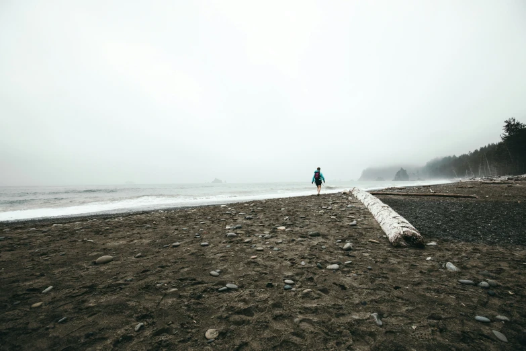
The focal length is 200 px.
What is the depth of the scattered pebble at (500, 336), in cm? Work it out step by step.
Endpoints: (492, 330), (507, 341)
Real size ≈ 19.9 cm
Apparent size = √((507 - 492)² + (341 - 330)²) = 19 px
Distance = focal length · real size / apparent size = 200 · 19.9 / 19 = 209.5 cm
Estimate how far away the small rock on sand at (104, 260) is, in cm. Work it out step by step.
Endpoints: (93, 261), (113, 258)
Real size ≈ 41.7 cm
Apparent size = √((113 - 93)² + (261 - 258)²) = 20 px
Distance = focal length · real size / apparent size = 200 · 41.7 / 20 = 417.0 cm
